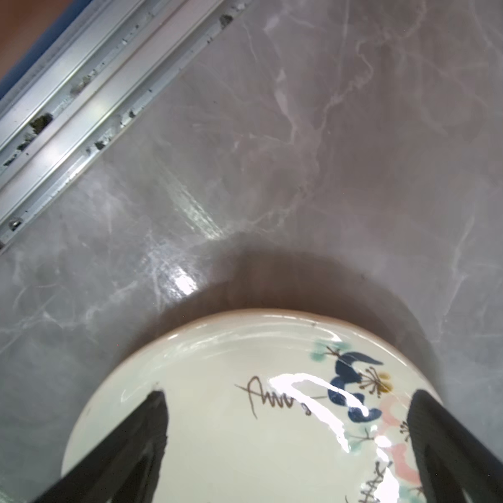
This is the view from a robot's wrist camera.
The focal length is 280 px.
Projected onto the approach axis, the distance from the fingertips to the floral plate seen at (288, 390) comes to 3.5 cm.
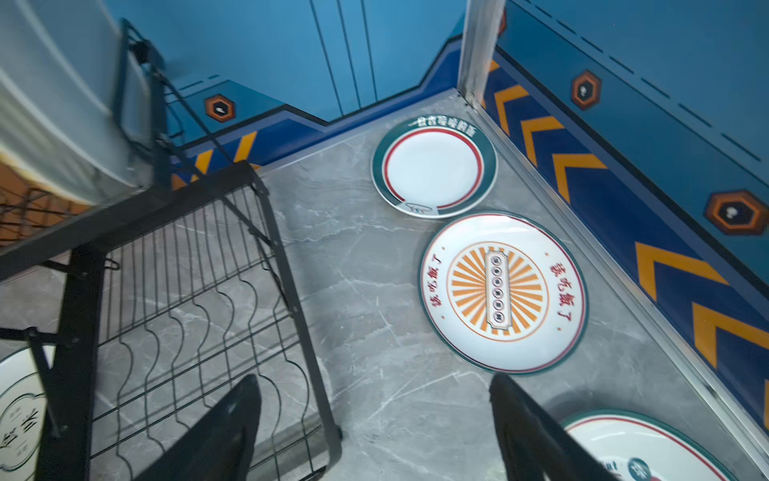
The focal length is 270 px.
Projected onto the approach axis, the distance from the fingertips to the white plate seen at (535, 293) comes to 21.9 cm.
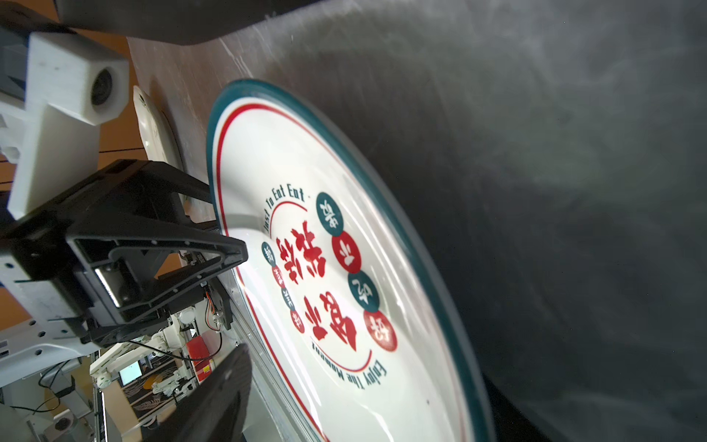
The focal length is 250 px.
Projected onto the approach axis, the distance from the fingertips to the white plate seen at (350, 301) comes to 2.8 cm.
